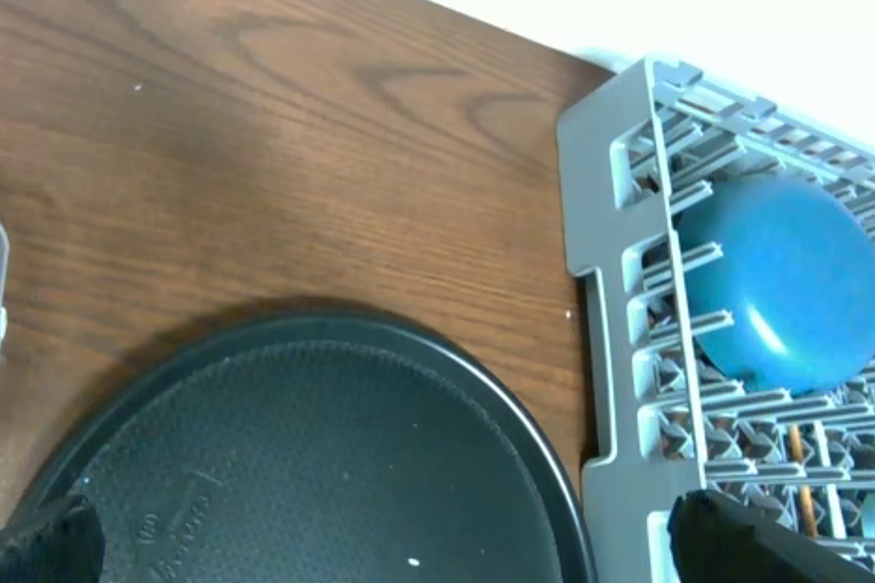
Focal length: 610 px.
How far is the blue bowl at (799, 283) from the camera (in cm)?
49.0
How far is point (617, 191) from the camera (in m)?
0.477
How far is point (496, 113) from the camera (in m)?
0.527
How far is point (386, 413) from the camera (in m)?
0.398
